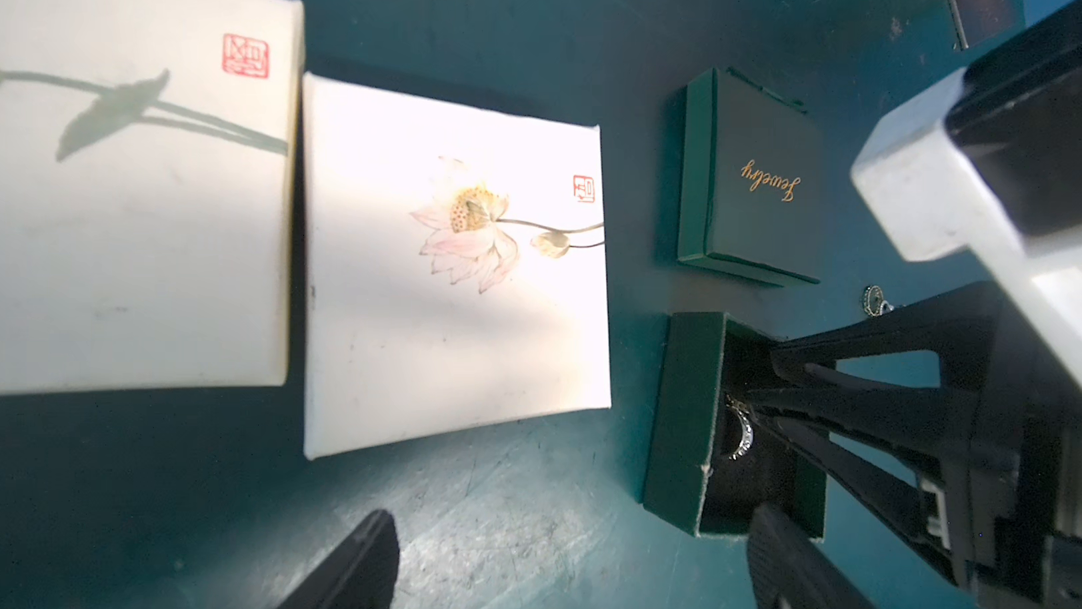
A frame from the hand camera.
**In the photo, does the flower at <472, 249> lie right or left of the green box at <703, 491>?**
left

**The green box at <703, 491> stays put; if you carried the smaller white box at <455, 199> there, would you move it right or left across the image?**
right

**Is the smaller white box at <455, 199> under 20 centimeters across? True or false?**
true

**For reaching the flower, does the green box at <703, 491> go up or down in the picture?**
up

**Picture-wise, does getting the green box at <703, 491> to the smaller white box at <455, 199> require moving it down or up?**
up

